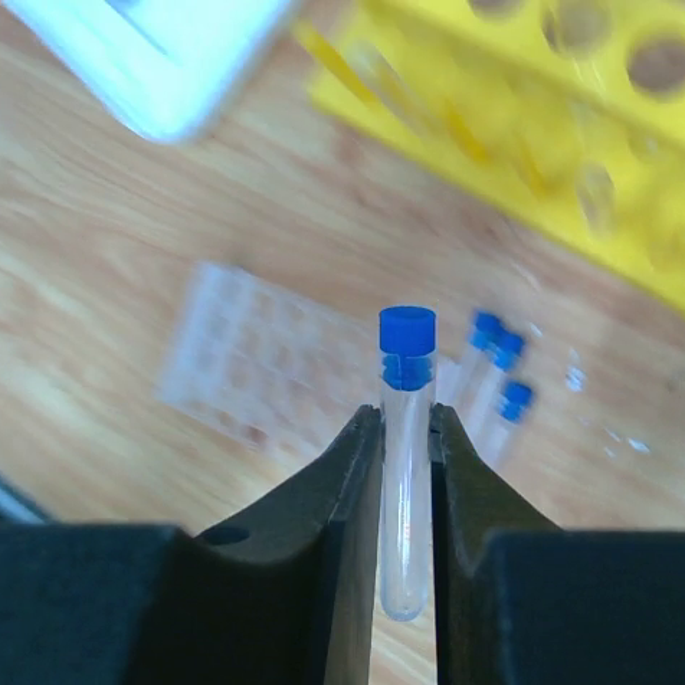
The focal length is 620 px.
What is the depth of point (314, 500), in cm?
8.8
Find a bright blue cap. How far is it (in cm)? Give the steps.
Pixel: (406, 323)
Endpoints: (380, 331), (435, 331)
Span in the image = 435 - 380 = 55 px
Real span: about 1.2 cm
Distance from the camera = focal length * real span / span in the image = 620 * 1.2 / 55 = 13.5 cm
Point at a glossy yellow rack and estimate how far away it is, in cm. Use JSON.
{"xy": [639, 125], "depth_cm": 20.0}
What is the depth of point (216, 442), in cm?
34.5
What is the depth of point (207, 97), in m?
0.338
